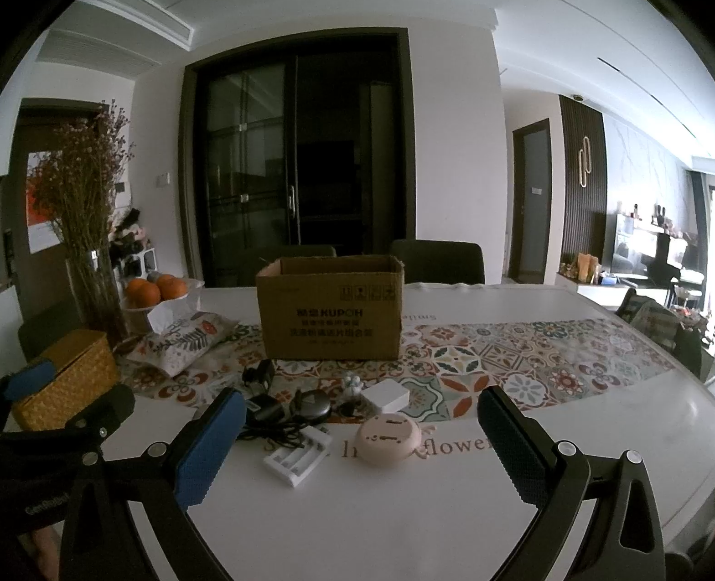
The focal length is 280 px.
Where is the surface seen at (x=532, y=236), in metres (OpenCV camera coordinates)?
(2.142, -0.695, 2.931)

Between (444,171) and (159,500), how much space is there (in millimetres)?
1727

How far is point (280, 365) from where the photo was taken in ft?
1.48

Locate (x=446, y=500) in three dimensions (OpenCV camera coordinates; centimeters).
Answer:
(8.7, 20.2, 20.6)

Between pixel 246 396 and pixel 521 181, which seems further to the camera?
pixel 521 181

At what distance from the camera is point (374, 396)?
339 mm

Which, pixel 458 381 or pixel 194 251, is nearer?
pixel 458 381

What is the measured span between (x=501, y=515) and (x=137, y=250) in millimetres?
2200

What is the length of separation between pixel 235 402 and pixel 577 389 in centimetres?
47.8

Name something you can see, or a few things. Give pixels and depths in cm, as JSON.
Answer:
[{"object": "cardboard box", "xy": [331, 309], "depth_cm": 41.8}]

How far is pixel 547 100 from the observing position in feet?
6.60

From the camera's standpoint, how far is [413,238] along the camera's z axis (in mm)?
1614

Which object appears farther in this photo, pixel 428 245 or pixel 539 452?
pixel 428 245

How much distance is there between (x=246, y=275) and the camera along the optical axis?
3.097ft

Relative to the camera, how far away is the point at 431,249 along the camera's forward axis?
1.03 meters

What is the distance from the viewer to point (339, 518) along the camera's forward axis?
7.72 inches

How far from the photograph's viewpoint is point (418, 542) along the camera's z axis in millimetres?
165

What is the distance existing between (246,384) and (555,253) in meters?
3.08
